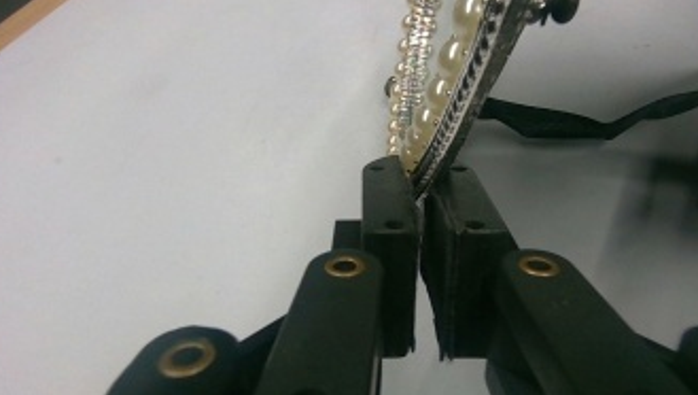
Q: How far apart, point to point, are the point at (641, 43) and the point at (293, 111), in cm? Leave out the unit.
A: 14.3
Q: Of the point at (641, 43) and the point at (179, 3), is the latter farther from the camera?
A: Yes.
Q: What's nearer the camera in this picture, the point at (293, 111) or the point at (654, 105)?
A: point at (654, 105)
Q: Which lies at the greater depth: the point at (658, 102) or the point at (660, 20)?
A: point at (660, 20)
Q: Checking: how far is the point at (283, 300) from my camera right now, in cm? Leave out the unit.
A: 14.7
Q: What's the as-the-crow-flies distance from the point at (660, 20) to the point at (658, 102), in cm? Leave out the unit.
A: 5.1
